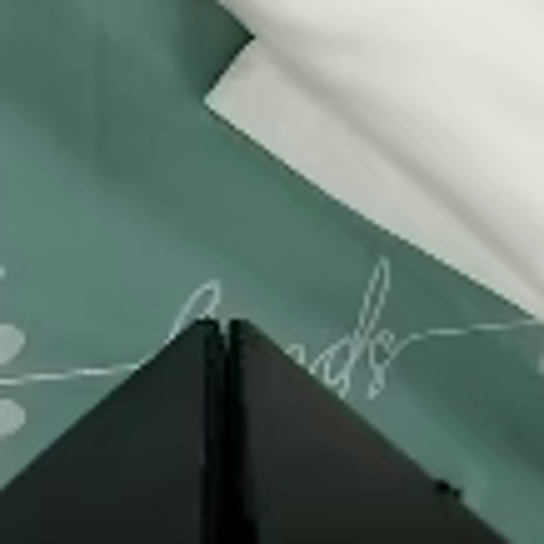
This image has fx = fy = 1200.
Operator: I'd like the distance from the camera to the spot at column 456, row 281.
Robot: Maybe 16.5 in.
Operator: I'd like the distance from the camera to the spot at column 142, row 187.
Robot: Maybe 13.6 in.
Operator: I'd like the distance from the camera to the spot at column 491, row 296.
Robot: Maybe 16.9 in.
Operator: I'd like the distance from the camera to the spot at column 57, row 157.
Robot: Maybe 12.9 in.
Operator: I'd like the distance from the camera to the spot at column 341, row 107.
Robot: Maybe 14.2 in.
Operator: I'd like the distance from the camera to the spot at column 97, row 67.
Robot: Maybe 13.1 in.
